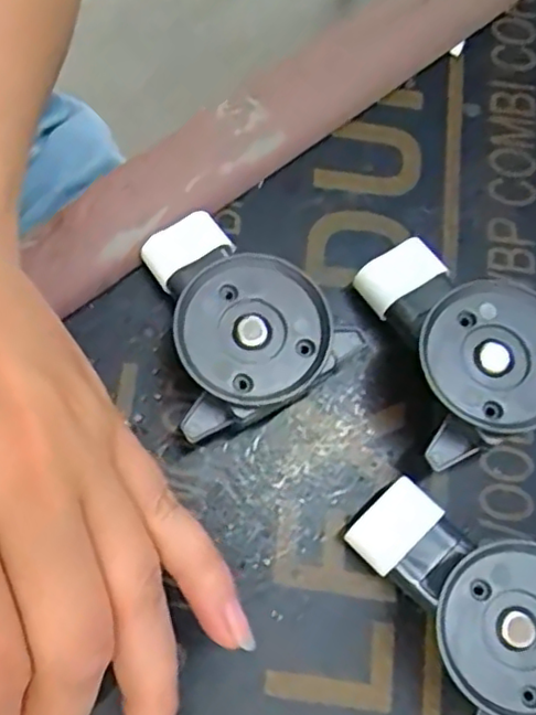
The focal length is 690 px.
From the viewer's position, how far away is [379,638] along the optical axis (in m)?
0.200

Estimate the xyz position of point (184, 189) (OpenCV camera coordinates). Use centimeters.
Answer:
(-2.8, -5.5, 22.3)

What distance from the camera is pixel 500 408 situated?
195 millimetres

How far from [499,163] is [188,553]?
0.174 m

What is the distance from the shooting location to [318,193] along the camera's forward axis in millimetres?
238

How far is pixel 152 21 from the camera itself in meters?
1.345

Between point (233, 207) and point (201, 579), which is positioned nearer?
point (201, 579)

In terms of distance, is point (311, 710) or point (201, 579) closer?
point (201, 579)

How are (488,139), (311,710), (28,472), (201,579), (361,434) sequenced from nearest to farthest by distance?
(28,472) → (201,579) → (311,710) → (361,434) → (488,139)

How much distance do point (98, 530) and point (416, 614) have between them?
103 mm

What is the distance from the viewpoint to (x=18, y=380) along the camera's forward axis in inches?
5.66

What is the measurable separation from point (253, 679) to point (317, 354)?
9.3 cm

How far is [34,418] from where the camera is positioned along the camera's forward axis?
0.140m

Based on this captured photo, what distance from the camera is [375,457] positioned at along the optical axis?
0.704 ft

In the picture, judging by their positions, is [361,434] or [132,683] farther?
[361,434]

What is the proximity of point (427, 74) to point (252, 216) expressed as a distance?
3.32 inches

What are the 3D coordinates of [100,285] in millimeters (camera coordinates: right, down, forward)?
(-54, -23, 218)

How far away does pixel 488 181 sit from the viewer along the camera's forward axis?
250 millimetres

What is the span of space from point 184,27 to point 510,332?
1279 mm

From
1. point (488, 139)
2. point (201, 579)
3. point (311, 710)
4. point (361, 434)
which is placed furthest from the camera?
point (488, 139)

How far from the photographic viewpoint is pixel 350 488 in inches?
8.29

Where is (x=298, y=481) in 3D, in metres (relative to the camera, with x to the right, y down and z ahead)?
(0.008, 0.037, 0.209)
